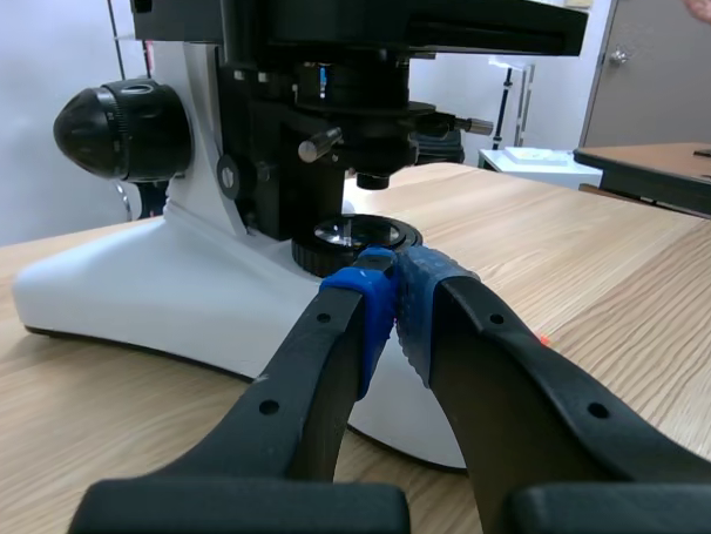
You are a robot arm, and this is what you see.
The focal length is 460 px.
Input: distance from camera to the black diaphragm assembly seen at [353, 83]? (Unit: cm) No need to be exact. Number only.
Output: 18
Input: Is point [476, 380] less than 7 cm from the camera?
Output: No.
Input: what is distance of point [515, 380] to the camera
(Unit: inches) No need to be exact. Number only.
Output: 3
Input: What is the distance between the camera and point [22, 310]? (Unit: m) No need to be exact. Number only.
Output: 0.27
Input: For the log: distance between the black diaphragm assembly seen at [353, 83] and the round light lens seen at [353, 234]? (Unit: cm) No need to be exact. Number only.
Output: 7
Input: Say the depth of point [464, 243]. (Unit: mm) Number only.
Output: 458
